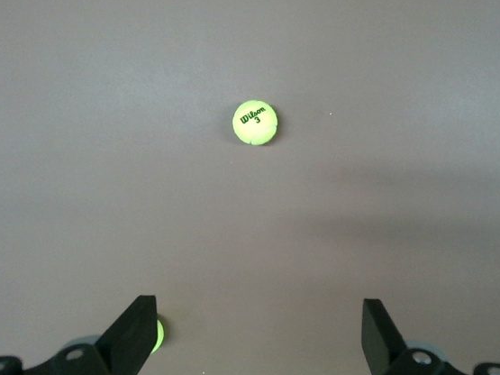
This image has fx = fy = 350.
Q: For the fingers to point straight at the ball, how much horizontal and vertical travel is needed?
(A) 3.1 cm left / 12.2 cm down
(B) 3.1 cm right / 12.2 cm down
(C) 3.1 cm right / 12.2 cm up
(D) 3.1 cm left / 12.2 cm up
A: (D)
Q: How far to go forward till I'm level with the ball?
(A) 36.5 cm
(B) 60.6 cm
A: (A)
